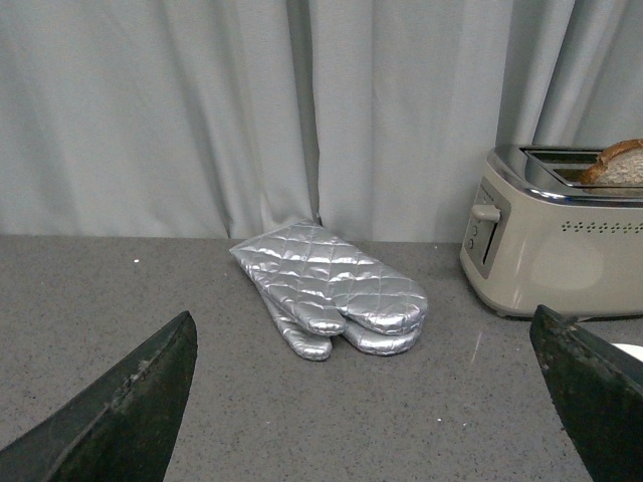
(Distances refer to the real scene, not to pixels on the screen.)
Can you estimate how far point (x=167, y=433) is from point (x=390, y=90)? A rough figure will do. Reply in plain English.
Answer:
Measured in 3D, the distance from point (x=390, y=90) to point (x=167, y=433) is 22 inches.
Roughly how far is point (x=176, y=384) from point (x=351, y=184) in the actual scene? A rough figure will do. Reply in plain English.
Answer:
The direct distance between point (x=176, y=384) and point (x=351, y=184) works out to 21 inches.
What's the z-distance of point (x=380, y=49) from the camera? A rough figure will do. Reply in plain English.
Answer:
In camera coordinates, point (x=380, y=49) has a depth of 21 inches.
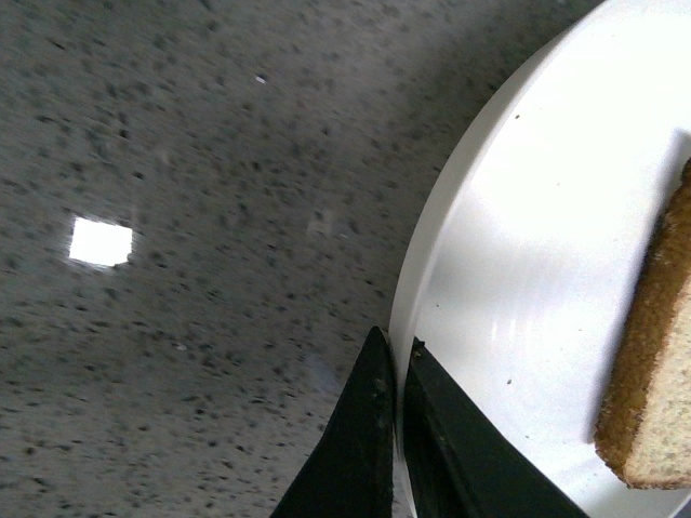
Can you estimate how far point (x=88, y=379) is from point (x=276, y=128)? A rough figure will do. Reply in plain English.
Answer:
Measured in 3D, the distance from point (x=276, y=128) to point (x=88, y=379) is 3 inches.
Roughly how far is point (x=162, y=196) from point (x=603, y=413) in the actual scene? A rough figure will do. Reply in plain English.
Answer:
The direct distance between point (x=162, y=196) and point (x=603, y=413) works out to 6 inches.
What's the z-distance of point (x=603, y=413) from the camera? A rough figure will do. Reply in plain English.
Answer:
In camera coordinates, point (x=603, y=413) has a depth of 6 inches.
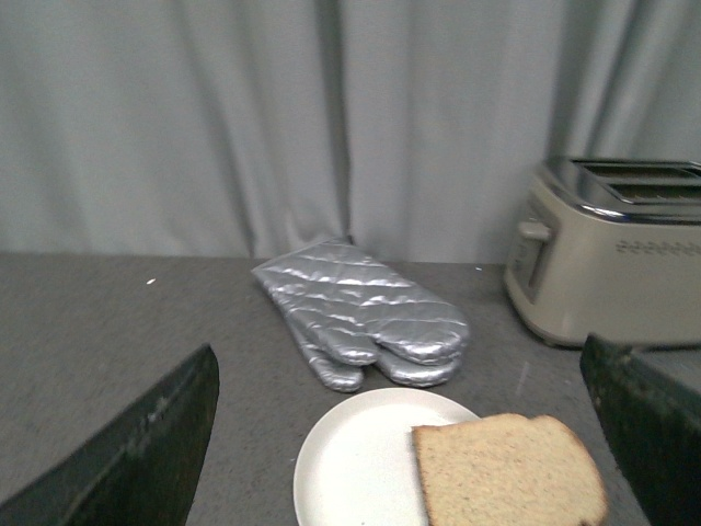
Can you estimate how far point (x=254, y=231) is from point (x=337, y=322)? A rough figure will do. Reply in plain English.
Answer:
Measured in 3D, the distance from point (x=337, y=322) to point (x=254, y=231) is 10 inches.
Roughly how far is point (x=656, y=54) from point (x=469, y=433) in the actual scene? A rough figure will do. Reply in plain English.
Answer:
The direct distance between point (x=656, y=54) and point (x=469, y=433) works out to 20 inches.
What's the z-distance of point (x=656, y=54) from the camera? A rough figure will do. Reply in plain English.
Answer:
In camera coordinates, point (x=656, y=54) has a depth of 21 inches.
